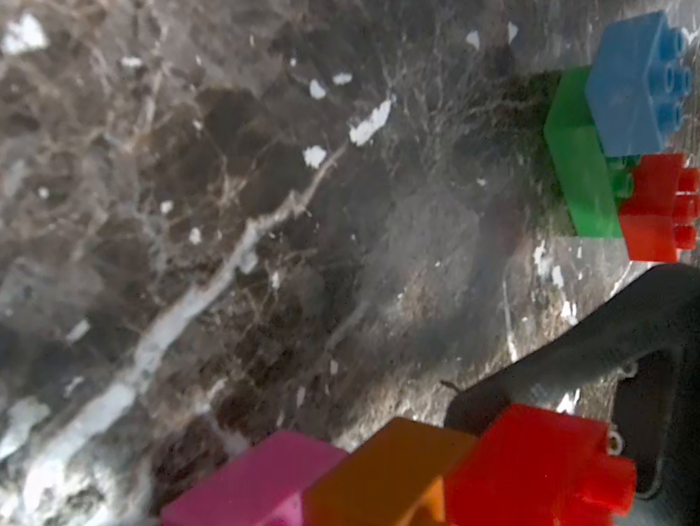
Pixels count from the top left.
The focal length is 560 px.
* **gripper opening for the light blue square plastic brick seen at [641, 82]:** 1.6 in.
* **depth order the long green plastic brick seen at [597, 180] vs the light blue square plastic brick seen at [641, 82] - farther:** The long green plastic brick.
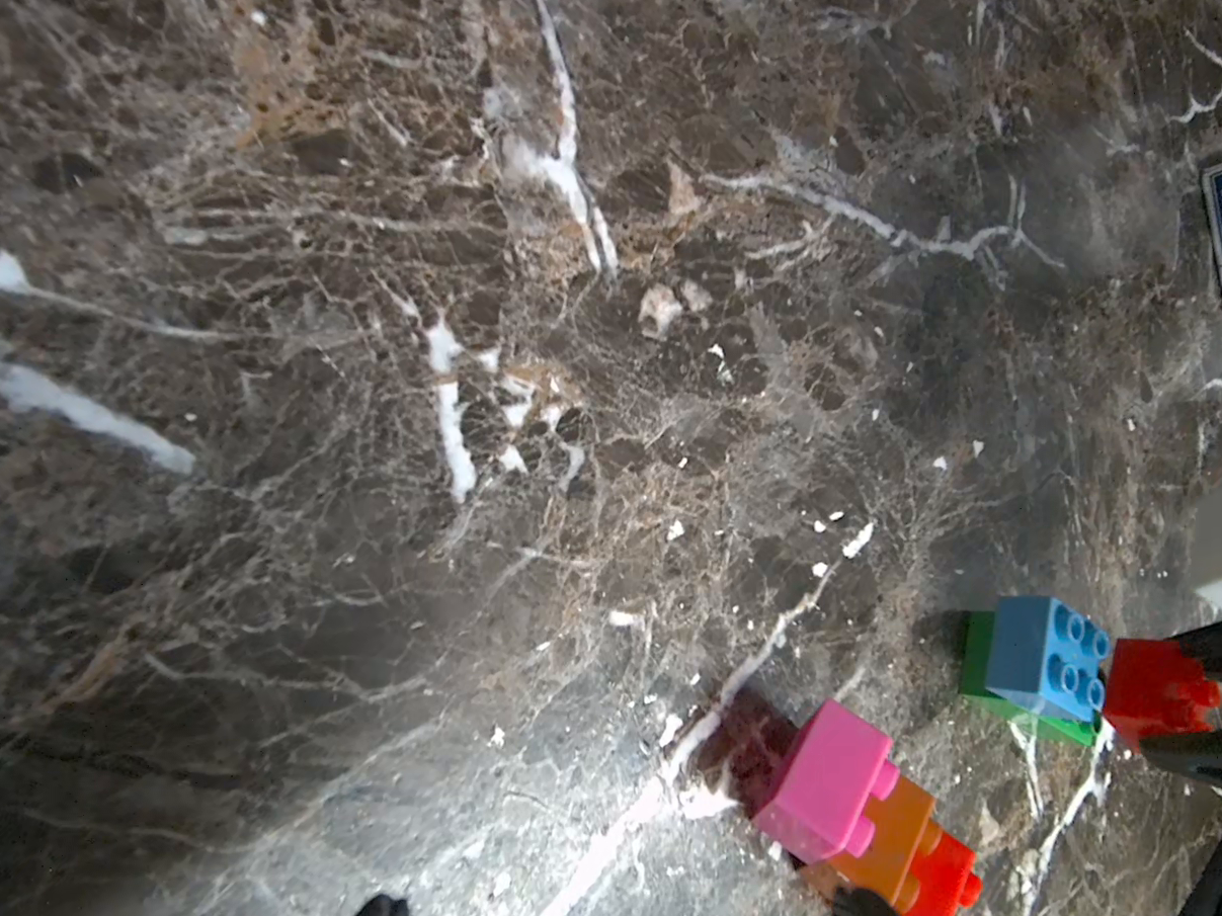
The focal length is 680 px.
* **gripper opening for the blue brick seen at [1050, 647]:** 1.4 in.
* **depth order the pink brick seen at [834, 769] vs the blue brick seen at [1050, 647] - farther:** The blue brick.
